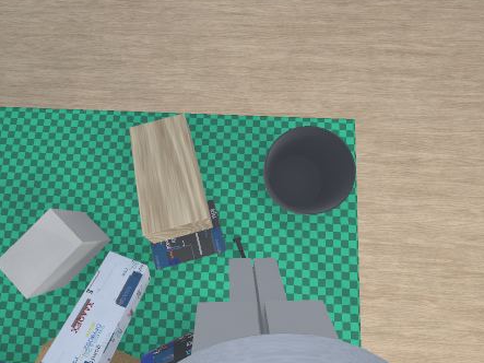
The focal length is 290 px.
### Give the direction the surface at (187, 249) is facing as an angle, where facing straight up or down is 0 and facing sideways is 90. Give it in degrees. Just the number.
0

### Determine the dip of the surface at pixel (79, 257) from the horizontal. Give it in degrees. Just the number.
90

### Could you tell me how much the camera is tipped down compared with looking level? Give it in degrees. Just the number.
81

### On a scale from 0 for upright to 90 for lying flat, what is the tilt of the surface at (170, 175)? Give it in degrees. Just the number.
74

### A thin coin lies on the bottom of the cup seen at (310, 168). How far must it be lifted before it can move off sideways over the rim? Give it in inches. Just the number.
2.9

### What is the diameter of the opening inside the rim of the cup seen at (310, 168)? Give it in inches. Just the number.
3.6

